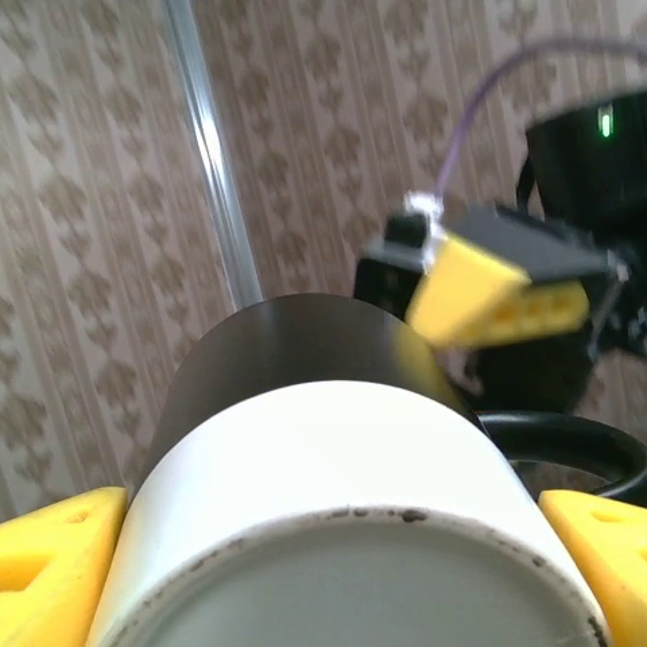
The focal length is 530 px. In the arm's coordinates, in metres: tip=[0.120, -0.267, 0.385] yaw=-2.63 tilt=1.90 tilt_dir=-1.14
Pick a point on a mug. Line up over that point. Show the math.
Mug: pixel (340, 445)
Going straight down, the gripper lands at: (342, 516)
Error right in the image ~ 0.004 m
Error up in the image ~ -0.021 m, ignoring height (the point only appears above the landing spot because of the viewpoint)
Image right, in the arm's axes = (cos(yaw), sin(yaw)) = (cos(-2.63), sin(-2.63)) = (-0.872, -0.490)
Image up, in the arm's axes = (-sin(yaw), cos(yaw)) = (0.490, -0.872)
Move = error right * image right + error up * image up = 0.004 * (-0.872, -0.490) + (-0.021) * (0.490, -0.872) = (-0.014, 0.016) m
Target = tip + move = (0.120, -0.267) + (-0.014, 0.016) = (0.106, -0.251) m
Distance to move = sqrt((-0.014)**2 + 0.016**2) = 0.021 m
Lined up to begin with (within 0.02 m)? 0.021 >= 0.02, so no
